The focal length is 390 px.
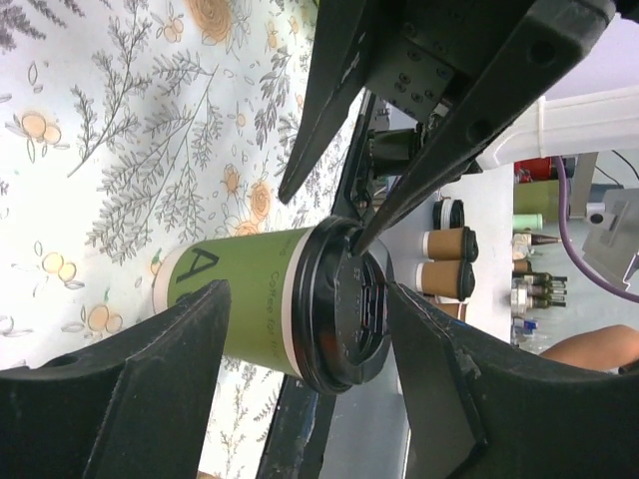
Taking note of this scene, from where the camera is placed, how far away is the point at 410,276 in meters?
0.78

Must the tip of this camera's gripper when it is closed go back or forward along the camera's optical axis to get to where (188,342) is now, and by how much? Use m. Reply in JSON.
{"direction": "back", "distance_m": 0.048}

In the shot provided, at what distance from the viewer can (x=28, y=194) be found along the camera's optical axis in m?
0.17

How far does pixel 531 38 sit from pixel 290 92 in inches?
10.58

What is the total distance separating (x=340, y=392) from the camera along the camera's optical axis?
0.604ft

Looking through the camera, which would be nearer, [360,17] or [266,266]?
[360,17]

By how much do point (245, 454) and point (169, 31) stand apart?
30.6cm

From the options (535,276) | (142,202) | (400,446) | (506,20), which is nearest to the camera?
(506,20)

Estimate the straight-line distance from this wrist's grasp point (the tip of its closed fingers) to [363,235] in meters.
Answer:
0.05

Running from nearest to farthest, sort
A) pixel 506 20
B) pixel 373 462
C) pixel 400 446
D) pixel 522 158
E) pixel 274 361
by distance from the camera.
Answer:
pixel 506 20
pixel 274 361
pixel 522 158
pixel 373 462
pixel 400 446

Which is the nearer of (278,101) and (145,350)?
(145,350)

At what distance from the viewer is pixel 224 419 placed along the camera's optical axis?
28.4cm

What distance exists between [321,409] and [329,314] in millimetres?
300

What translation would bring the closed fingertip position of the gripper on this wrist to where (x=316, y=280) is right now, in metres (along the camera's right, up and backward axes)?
(0.003, 0.002, -0.019)

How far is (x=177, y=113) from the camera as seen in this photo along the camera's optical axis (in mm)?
241

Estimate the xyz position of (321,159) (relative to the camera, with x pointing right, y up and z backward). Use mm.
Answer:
(11, 90, -419)

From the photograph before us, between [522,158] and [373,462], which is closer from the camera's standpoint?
[522,158]

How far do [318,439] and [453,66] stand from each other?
389 millimetres

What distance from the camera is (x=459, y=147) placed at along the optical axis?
15.2 centimetres

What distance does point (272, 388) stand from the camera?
1.116ft

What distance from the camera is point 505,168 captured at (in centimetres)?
260.8

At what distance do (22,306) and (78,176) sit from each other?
0.211ft

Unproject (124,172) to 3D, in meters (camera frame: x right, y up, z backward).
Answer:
(-0.101, 0.038, -0.209)

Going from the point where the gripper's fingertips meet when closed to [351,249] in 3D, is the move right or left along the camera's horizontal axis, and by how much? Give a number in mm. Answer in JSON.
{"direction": "right", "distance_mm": 20}

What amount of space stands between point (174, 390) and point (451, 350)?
0.210ft

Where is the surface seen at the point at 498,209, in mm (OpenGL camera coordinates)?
(1210, 220, -2520)

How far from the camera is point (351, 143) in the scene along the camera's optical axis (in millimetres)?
491
